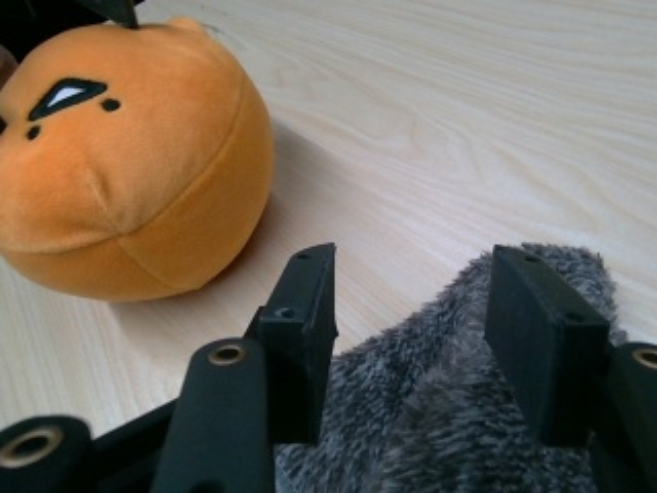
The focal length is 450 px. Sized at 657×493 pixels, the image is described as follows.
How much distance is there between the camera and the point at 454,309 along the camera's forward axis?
15.3cm

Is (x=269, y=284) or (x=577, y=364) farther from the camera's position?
(x=269, y=284)

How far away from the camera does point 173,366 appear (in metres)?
0.197

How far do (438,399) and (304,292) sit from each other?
56 millimetres

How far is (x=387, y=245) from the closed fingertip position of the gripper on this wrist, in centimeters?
9.3

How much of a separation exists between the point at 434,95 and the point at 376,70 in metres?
0.057

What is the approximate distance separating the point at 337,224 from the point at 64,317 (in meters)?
0.147

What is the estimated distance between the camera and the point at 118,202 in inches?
6.23

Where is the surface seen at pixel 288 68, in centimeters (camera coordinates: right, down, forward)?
(-2.9, -13.5, 34.2)

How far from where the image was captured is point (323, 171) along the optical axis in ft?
0.824

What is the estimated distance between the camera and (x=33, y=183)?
15.7cm

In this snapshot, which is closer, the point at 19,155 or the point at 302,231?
the point at 19,155

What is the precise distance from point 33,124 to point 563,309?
0.177 m

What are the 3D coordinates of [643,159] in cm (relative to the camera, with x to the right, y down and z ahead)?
(14.3, -4.0, 19.0)

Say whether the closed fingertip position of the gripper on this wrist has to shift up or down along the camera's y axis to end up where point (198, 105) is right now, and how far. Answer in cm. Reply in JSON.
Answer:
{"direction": "up", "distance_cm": 6.0}

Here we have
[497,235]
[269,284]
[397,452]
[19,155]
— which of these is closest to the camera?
[397,452]

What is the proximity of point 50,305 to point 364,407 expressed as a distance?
0.194 meters

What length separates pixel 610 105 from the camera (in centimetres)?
21.6

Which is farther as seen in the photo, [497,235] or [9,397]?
[9,397]

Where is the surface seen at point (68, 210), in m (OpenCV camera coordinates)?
(-0.086, -0.012, 0.157)

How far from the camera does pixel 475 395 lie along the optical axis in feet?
0.338

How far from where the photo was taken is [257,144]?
192mm

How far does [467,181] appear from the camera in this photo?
0.701 ft

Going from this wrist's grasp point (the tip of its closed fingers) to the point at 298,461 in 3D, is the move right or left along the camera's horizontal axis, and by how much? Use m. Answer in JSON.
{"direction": "left", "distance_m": 0.028}

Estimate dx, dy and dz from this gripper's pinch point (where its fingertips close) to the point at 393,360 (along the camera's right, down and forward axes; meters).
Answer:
(0.002, 0.030, 0.033)

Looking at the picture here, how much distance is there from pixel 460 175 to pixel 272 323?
17.1cm

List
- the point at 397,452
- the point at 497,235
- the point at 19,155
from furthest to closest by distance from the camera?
the point at 497,235
the point at 19,155
the point at 397,452
